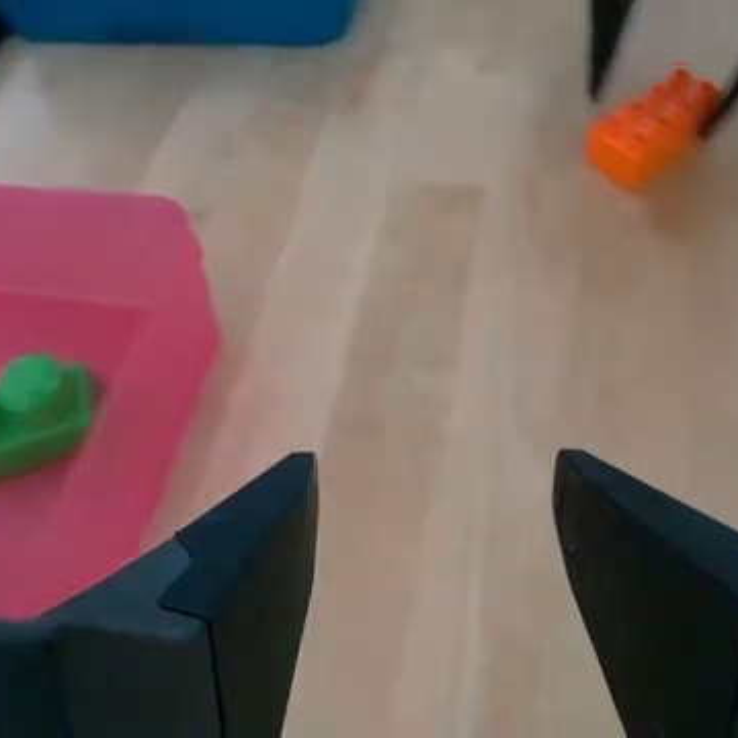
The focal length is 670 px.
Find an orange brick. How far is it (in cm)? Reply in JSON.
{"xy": [640, 140], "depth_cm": 31.1}
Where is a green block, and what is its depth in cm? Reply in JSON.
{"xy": [11, 429], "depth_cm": 27.1}
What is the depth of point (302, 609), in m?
0.095
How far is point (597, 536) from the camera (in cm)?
8.8
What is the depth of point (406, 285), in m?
0.310
